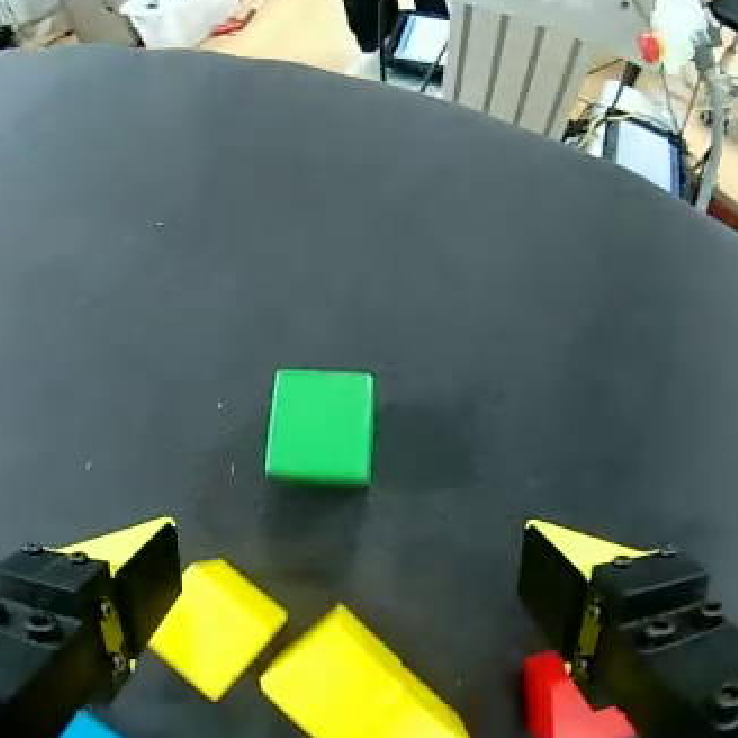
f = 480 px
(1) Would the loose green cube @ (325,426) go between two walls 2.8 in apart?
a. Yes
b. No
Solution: a.
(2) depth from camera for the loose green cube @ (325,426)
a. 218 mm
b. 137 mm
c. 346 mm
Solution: b.
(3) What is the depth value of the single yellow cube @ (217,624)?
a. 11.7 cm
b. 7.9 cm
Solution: a.
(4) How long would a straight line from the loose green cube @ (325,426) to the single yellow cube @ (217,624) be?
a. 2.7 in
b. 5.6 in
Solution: a.
